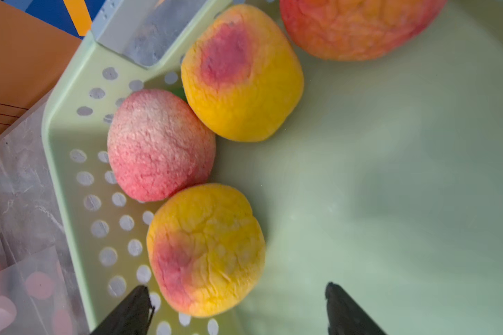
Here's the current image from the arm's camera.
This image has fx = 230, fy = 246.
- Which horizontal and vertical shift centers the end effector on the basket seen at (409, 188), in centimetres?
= right: 8.4 / up: 2.7
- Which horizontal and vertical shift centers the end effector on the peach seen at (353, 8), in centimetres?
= right: 4.4 / up: 9.8
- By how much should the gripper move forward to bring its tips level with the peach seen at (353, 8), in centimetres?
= 4.3
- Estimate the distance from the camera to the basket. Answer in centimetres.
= 11.5
